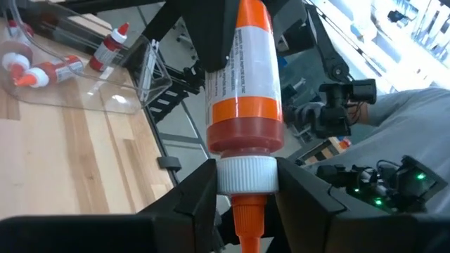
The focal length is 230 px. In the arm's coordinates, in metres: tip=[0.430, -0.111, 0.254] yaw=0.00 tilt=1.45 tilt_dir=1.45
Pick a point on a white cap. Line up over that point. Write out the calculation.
White cap: pixel (245, 174)
Going straight down, the gripper lands at: (247, 168)
Gap right in the picture ≈ -0.009 m
Gap up in the picture ≈ -0.017 m
Picture right, in the arm's axes = (cos(yaw), sin(yaw)) = (cos(0.00), sin(0.00)) = (1.000, 0.000)
Picture up, in the arm's axes = (-sin(yaw), cos(yaw)) = (0.000, 1.000)
Move = gap right × picture right + gap up × picture up = -0.009 × (1.000, 0.000) + (-0.017) × (0.000, 1.000) = (-0.009, -0.017) m
Goal = tip + move = (0.430, -0.111) + (-0.009, -0.017) = (0.421, -0.128) m
Distance to move = √((-0.009)² + (-0.017)²) = 0.019 m
Lined up before the move (within 0.02 m)? 0.019 < 0.02, so yes
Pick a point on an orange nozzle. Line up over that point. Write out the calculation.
Orange nozzle: pixel (247, 219)
Going straight down, the gripper lands at: (247, 168)
Gap right in the picture ≈ 0.003 m
Gap up in the picture ≈ -0.025 m
Picture right, in the arm's axes = (cos(yaw), sin(yaw)) = (cos(0.00), sin(0.00)) = (1.000, 0.000)
Picture up, in the arm's axes = (-sin(yaw), cos(yaw)) = (0.000, 1.000)
Move = gap right × picture right + gap up × picture up = 0.003 × (1.000, 0.000) + (-0.025) × (0.000, 1.000) = (0.003, -0.025) m
Goal = tip + move = (0.430, -0.111) + (0.003, -0.025) = (0.433, -0.136) m
Distance to move = √(0.003² + (-0.025)²) = 0.025 m
Lined up before the move (within 0.02 m)? 0.025 ≥ 0.02, so no
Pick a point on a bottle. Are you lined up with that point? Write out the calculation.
Bottle: pixel (242, 77)
Going straight down, the gripper lands at: (247, 168)
Gap right in the picture ≈ -0.030 m
Gap up in the picture ≈ 0.012 m
Picture right, in the arm's axes = (cos(yaw), sin(yaw)) = (cos(0.00), sin(0.00)) = (1.000, 0.000)
Picture up, in the arm's axes = (-sin(yaw), cos(yaw)) = (0.000, 1.000)
Move = gap right × picture right + gap up × picture up = -0.030 × (1.000, 0.000) + 0.012 × (0.000, 1.000) = (-0.030, 0.012) m
Goal = tip + move = (0.430, -0.111) + (-0.030, 0.012) = (0.400, -0.099) m
Distance to move = √((-0.030)² + 0.012²) = 0.032 m
Lined up (within 0.02 m)? 0.032 ≥ 0.02, so no
